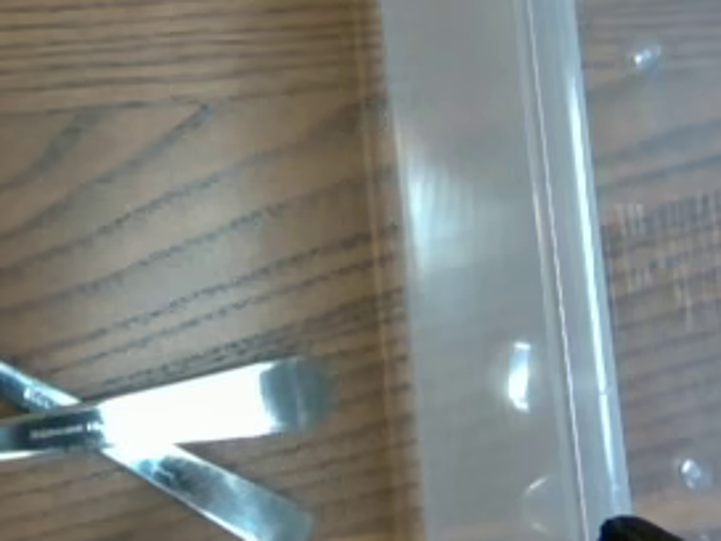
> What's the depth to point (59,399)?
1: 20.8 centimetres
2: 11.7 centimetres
1: 20.8 centimetres
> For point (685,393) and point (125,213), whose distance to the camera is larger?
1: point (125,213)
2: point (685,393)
2: point (685,393)
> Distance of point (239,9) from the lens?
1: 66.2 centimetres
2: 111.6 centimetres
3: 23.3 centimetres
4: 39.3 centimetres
3: 23.3 centimetres
